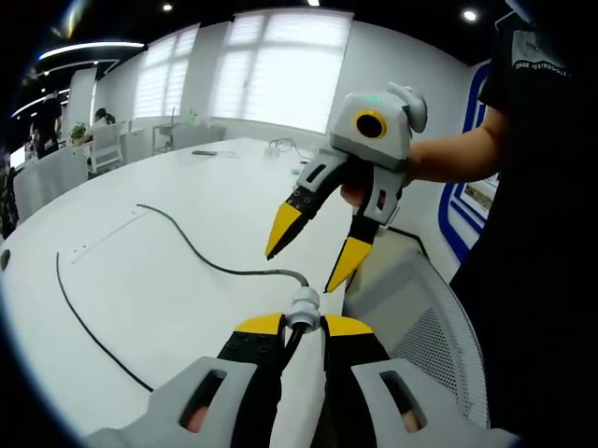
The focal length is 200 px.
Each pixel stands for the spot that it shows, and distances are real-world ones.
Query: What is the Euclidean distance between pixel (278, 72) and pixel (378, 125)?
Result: It comes to 271.8 centimetres.
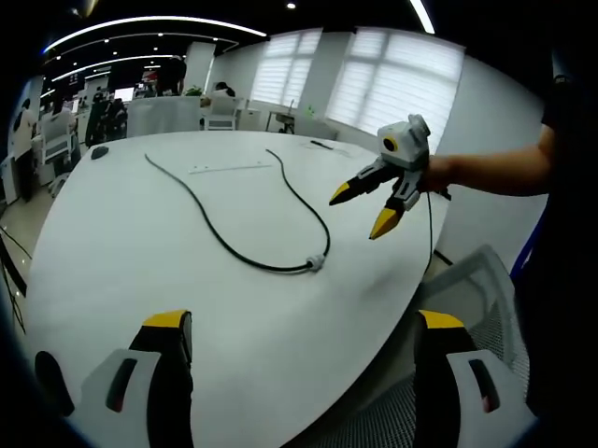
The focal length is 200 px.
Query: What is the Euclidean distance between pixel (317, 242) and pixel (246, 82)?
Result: It comes to 556.2 centimetres.
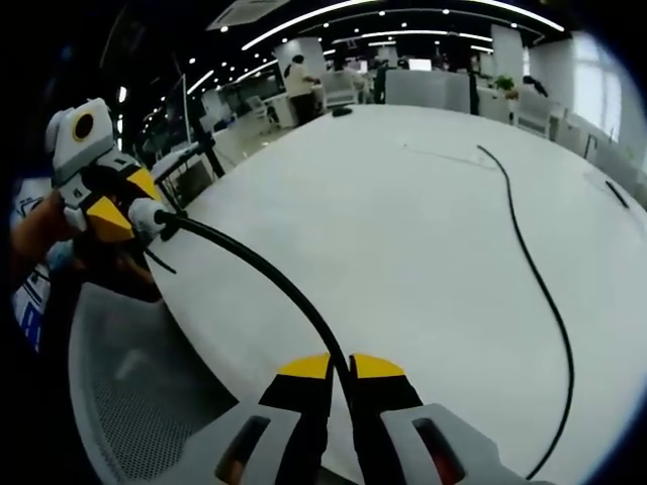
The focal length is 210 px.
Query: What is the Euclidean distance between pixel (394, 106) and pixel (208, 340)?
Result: It comes to 116.7 centimetres.
